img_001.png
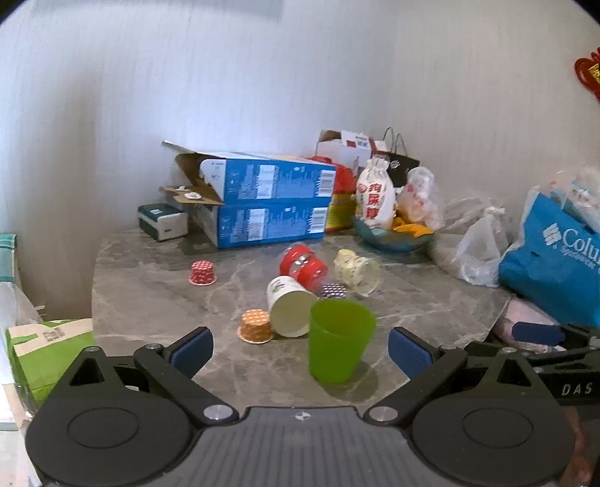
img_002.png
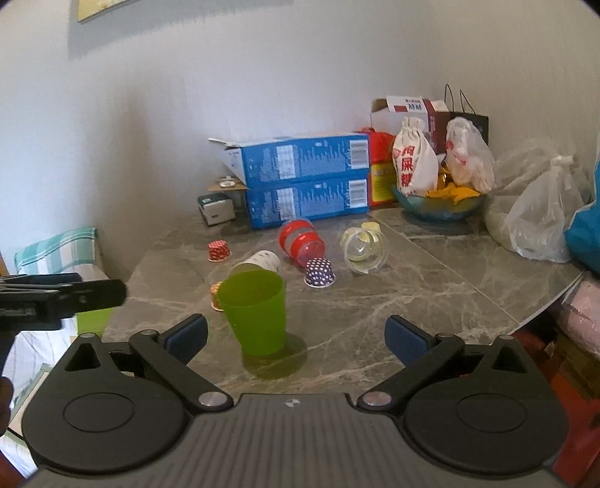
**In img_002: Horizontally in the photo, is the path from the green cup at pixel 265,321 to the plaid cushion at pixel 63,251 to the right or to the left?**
left

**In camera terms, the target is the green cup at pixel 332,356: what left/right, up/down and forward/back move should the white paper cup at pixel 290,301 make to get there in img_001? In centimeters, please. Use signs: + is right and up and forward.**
[4.7, -5.0, -7.7]

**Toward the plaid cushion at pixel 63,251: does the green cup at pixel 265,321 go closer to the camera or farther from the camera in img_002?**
farther

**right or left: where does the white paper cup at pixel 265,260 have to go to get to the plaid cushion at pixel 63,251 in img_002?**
left

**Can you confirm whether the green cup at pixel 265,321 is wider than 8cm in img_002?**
no

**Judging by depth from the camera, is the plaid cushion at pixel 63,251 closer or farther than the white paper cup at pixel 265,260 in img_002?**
farther

